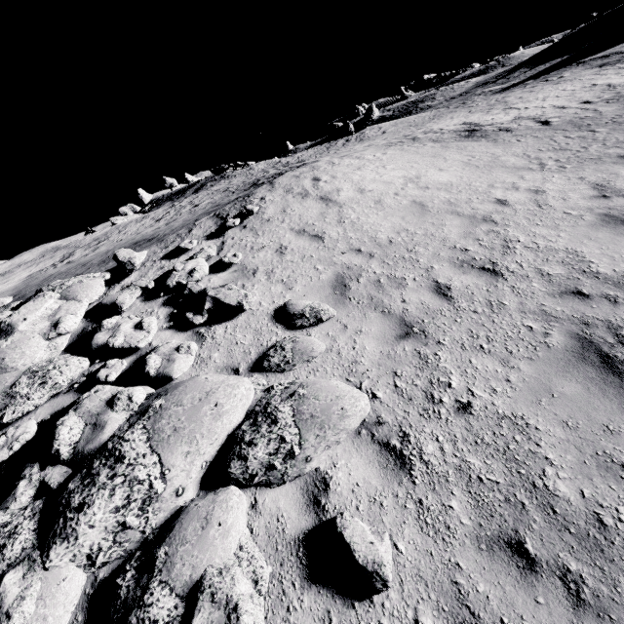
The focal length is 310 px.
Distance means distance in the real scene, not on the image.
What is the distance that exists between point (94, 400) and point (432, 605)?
5.34 m

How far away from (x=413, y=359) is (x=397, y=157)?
12544 mm

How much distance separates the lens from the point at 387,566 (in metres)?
3.00

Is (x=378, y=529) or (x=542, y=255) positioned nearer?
(x=378, y=529)

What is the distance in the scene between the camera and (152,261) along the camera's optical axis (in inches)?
347

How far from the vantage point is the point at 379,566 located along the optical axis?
9.86 feet

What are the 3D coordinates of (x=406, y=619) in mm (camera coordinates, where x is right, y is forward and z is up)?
(852, 2824, -2785)

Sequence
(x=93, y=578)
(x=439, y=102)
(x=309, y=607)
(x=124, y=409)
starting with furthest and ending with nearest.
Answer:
(x=439, y=102) → (x=124, y=409) → (x=93, y=578) → (x=309, y=607)

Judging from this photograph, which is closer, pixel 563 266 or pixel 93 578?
pixel 93 578

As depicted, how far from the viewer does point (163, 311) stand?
23.5 ft

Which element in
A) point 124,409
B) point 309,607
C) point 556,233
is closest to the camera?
point 309,607

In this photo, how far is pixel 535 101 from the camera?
62.2ft

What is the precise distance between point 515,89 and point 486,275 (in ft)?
107

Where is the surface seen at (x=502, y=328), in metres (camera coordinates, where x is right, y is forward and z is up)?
(3.05, 5.00, -0.26)

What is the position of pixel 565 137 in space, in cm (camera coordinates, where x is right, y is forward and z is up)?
(936, 1150, 641)

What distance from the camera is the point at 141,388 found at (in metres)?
5.12

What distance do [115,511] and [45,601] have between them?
919 millimetres

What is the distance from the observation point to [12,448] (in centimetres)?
490

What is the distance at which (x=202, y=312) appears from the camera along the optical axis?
657 centimetres

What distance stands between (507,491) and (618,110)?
17292 millimetres

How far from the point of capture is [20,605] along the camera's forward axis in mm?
3213

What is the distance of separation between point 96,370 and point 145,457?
114 inches

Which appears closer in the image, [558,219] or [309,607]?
[309,607]
